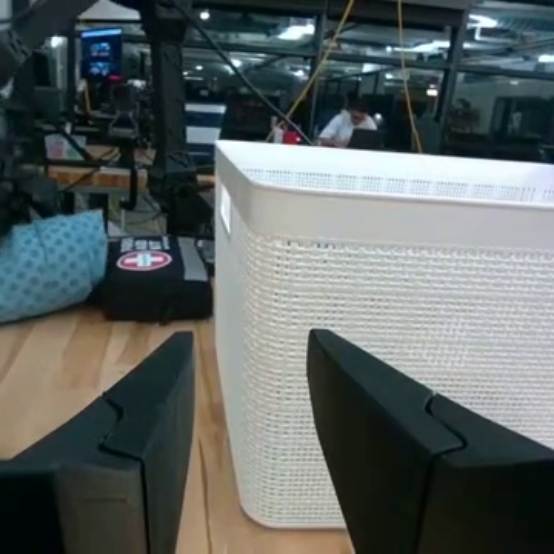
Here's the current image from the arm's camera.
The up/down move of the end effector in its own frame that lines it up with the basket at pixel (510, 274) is 2.7 cm down.
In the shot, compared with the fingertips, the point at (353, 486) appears lower.
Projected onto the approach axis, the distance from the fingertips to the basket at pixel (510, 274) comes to 12.5 cm.
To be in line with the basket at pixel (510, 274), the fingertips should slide 12.9 cm right.
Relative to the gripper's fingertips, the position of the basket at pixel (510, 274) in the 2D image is higher.
